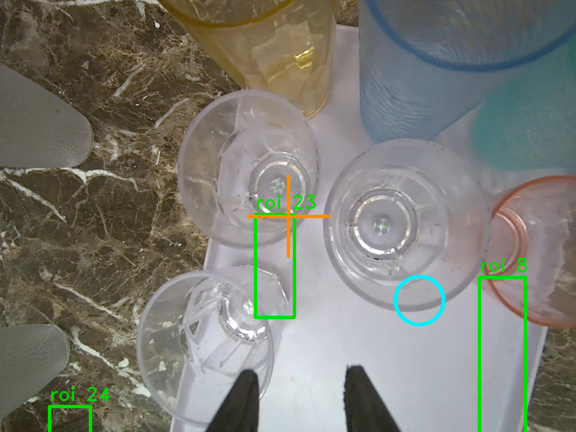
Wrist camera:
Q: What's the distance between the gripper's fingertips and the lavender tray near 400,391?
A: Roughly 0.177 m.
